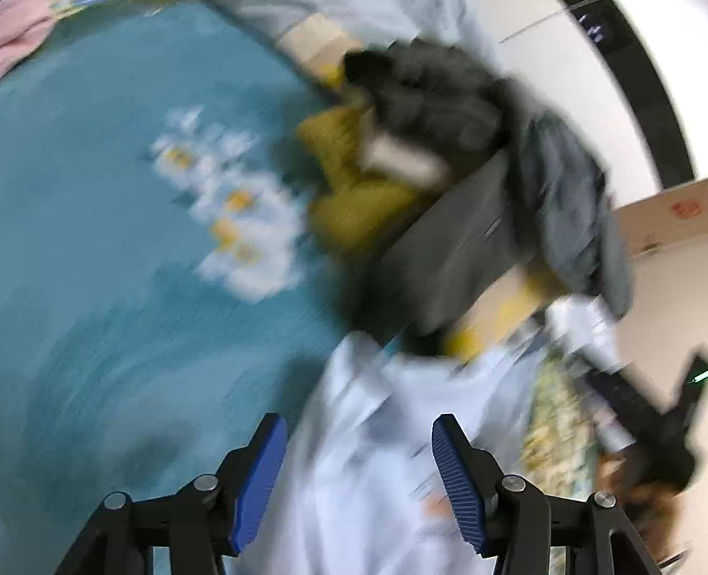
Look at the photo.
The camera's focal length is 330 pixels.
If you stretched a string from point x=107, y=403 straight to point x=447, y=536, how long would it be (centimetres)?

About 30.3 cm

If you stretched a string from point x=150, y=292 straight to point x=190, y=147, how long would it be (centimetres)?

About 12.7 cm

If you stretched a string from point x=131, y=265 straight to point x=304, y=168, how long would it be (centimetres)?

About 17.6 cm

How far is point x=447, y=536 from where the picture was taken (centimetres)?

About 23.2 cm

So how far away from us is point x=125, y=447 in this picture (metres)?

About 0.132 m

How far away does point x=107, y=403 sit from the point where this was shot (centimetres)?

About 13.5 cm

